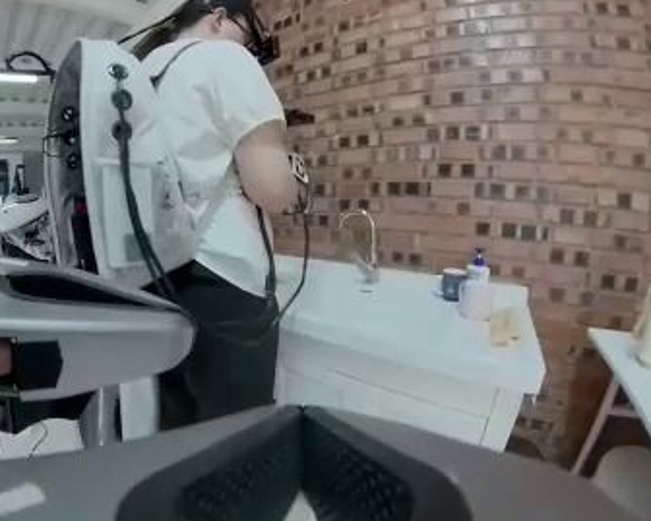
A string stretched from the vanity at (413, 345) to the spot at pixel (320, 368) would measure eleven inches.
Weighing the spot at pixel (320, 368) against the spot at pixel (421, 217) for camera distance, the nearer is the spot at pixel (320, 368).
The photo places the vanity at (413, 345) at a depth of twenty-one inches.
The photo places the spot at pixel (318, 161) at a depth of forty-four inches.
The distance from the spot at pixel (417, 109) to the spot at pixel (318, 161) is seventeen inches.
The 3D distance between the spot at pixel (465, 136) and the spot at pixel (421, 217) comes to twelve inches.
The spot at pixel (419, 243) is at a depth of thirty-eight inches.
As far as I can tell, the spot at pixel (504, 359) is seventeen inches from the camera.
